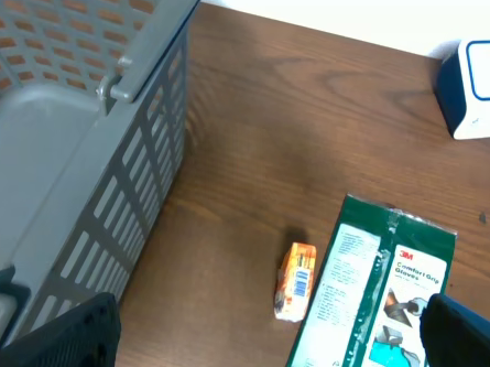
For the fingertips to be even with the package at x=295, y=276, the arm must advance 216 millimeters.
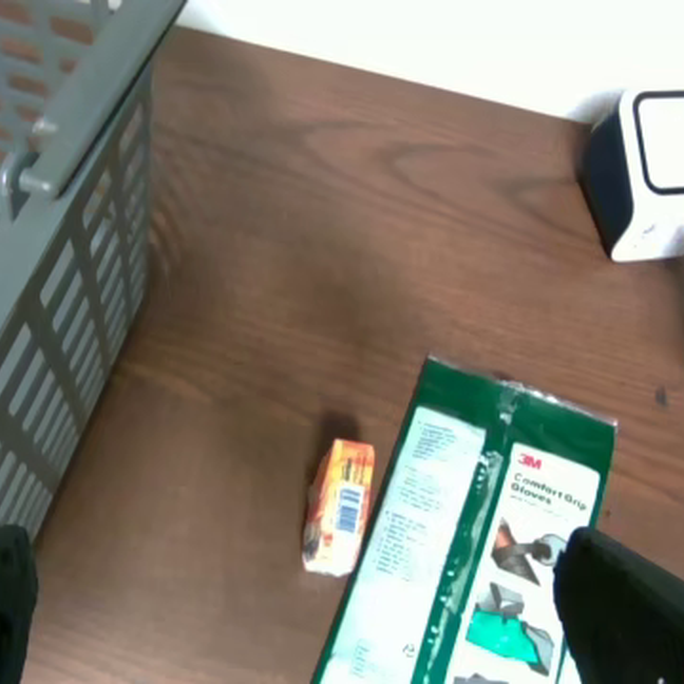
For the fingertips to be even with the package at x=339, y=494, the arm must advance 216 millimeters.
